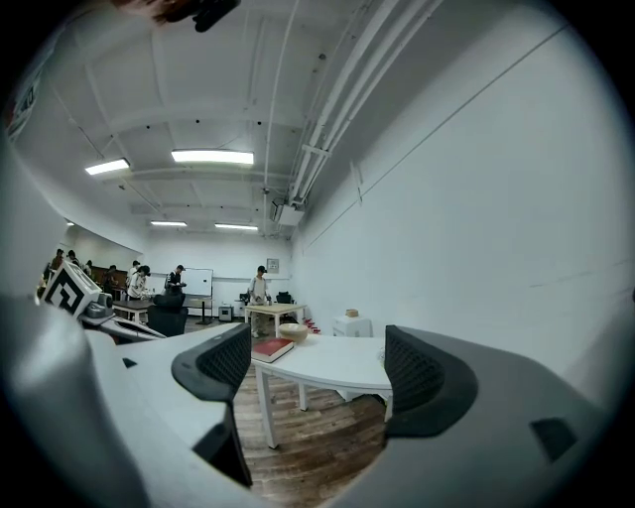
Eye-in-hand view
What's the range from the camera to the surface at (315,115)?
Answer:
5.9 feet
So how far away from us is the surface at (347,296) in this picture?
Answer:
6.2 feet
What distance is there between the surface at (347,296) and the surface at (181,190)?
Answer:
15.9 feet
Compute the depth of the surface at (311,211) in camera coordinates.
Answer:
12.1 feet
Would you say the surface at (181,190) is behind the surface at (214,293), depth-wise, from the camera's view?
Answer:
no
